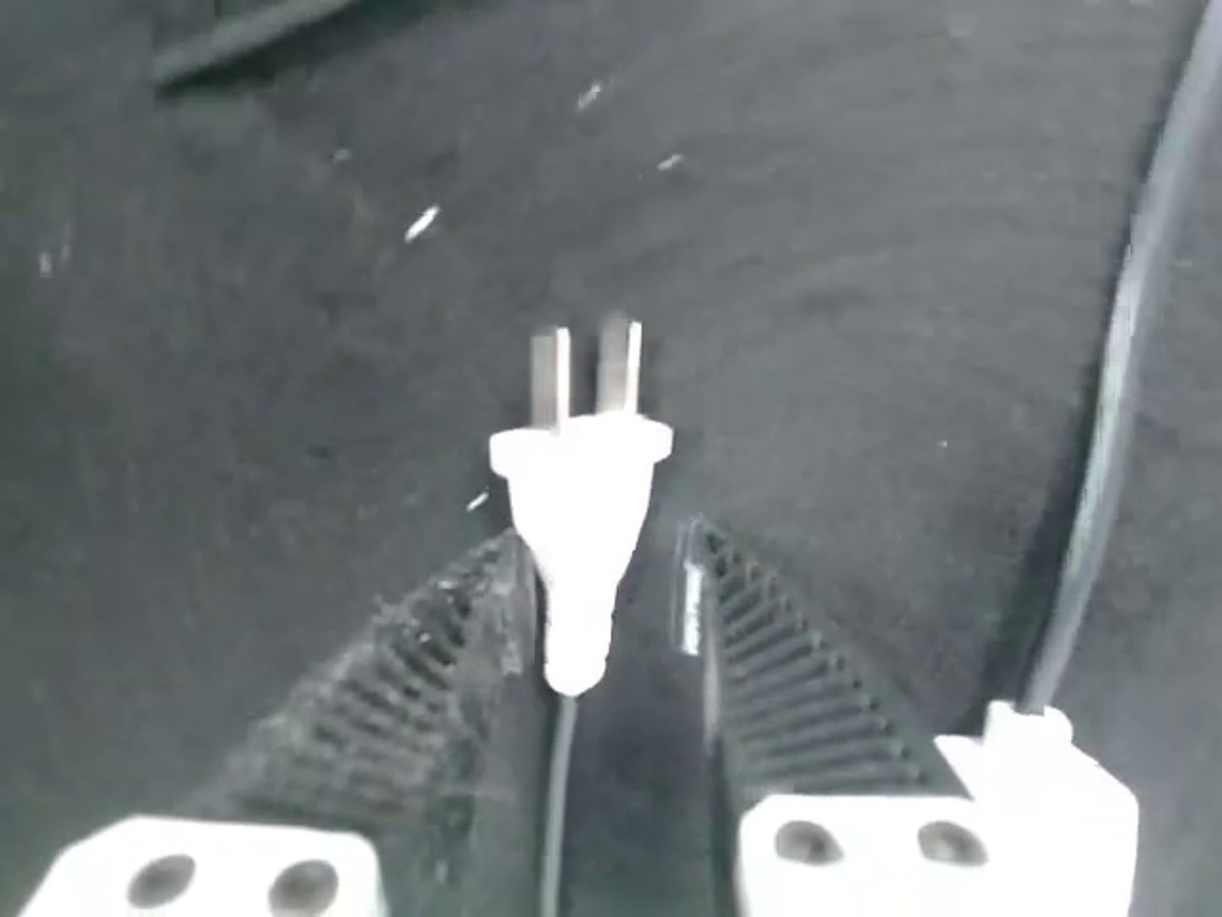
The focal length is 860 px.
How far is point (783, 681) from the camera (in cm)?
9.5
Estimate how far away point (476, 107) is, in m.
0.116
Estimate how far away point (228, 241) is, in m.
0.116
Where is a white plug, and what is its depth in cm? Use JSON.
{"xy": [579, 472], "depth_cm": 11.2}
